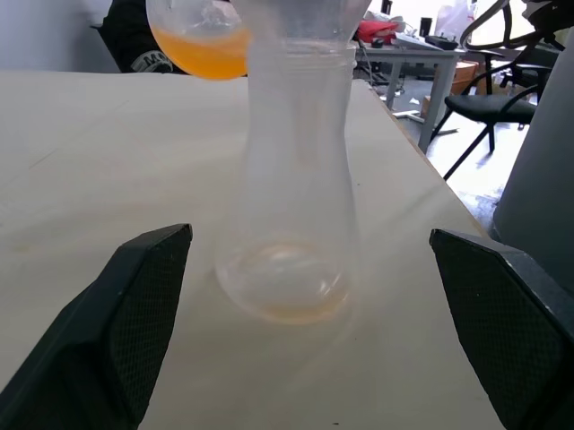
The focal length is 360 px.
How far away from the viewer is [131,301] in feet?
0.209

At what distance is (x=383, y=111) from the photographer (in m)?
0.511

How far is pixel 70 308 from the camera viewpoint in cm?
6.1

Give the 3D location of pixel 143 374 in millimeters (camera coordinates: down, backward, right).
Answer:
(31, -68, -28)

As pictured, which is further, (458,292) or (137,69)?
(137,69)

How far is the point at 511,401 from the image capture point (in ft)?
0.220

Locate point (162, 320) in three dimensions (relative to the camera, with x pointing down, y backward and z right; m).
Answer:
(0.023, -0.077, -0.027)

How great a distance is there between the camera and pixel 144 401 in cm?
6.8

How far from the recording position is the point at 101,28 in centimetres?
88.2

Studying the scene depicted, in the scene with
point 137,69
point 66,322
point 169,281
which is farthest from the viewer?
point 137,69

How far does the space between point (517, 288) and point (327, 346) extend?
0.371 ft

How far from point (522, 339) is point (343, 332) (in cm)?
11.4

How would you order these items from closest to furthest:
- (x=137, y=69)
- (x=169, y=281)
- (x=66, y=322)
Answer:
(x=66, y=322) → (x=169, y=281) → (x=137, y=69)

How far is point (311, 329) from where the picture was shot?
0.570 feet

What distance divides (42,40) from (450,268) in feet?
3.401

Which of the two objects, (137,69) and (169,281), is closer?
(169,281)

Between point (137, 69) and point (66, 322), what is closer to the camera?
point (66, 322)

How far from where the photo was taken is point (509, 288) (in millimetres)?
68

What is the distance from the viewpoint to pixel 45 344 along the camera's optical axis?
56 millimetres

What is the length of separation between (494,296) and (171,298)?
7.1 centimetres

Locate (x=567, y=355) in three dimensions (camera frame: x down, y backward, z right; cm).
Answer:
(2.3, -5.6, 4.5)

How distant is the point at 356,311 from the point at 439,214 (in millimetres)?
142

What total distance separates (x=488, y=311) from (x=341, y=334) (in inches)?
4.13
